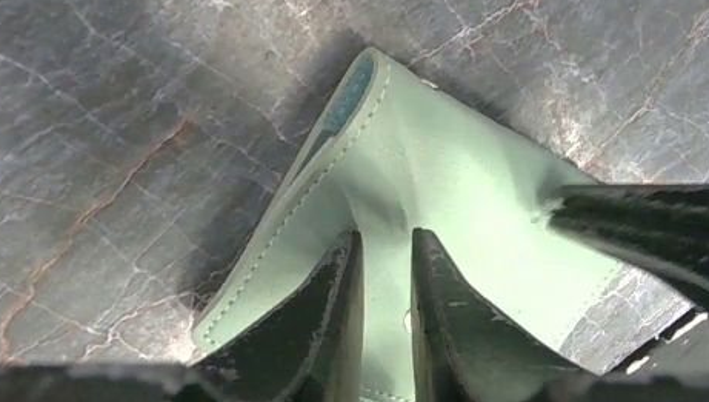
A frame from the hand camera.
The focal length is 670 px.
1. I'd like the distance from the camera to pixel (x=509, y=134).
It's 15.7 cm away.
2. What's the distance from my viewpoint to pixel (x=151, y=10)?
11.9 cm or so.
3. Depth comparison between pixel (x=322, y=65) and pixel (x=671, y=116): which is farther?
Pixel (x=671, y=116), it's more distant.
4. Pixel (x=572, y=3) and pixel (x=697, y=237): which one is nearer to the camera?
Pixel (x=697, y=237) is nearer the lens.
